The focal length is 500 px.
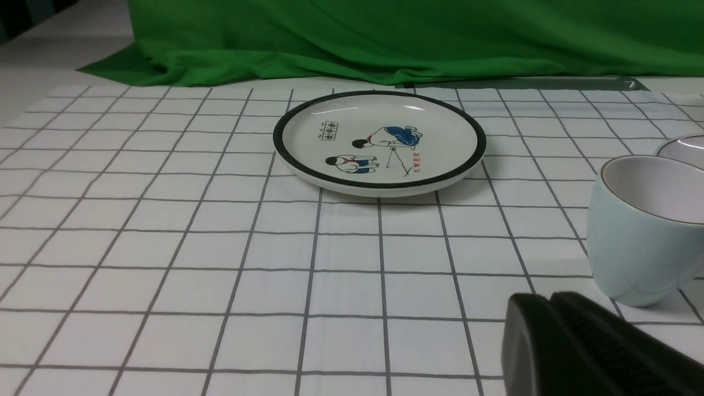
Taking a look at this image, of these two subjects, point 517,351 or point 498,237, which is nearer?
point 517,351

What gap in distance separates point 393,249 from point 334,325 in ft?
0.259

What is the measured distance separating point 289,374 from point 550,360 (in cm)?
20.3

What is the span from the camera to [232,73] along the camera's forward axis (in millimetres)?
592

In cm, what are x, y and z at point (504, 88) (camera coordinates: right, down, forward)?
(17.7, -13.6, 58.6)

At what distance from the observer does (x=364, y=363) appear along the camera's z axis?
27.3cm

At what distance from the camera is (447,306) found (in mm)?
308

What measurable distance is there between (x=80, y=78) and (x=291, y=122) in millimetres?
316

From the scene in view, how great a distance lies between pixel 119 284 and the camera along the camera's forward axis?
1.051 feet

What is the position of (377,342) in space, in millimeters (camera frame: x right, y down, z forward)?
(14, 79, 285)

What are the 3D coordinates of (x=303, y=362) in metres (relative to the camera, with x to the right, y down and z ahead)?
(-0.027, 0.087, 0.273)

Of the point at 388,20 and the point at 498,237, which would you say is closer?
the point at 498,237

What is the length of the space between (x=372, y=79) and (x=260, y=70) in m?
0.136

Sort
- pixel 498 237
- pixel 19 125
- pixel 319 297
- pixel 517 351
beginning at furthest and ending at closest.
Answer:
pixel 19 125, pixel 498 237, pixel 319 297, pixel 517 351

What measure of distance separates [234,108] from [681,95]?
0.507 meters

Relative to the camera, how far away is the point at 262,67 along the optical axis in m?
0.603

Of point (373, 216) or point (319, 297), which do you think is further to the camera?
point (373, 216)

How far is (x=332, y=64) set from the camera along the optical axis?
0.605 metres

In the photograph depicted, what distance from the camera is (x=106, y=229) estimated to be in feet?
1.199

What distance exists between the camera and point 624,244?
283 millimetres

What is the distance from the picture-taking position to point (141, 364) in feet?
0.891

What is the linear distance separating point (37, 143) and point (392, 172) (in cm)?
33.6

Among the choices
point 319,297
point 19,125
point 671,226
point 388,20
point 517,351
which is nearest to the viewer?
point 517,351
